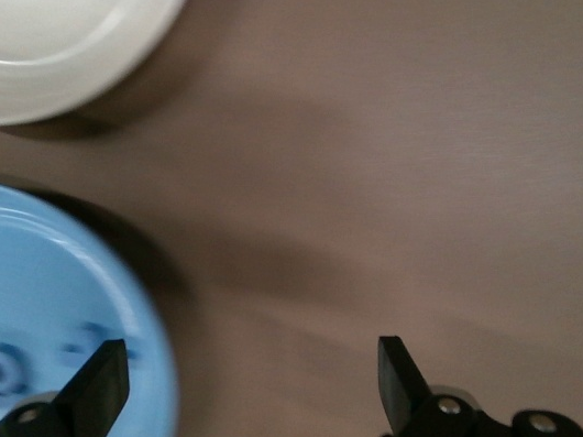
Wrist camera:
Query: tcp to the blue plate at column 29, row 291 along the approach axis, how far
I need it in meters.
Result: 0.057
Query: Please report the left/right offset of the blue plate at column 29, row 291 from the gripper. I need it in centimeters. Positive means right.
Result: -12.0
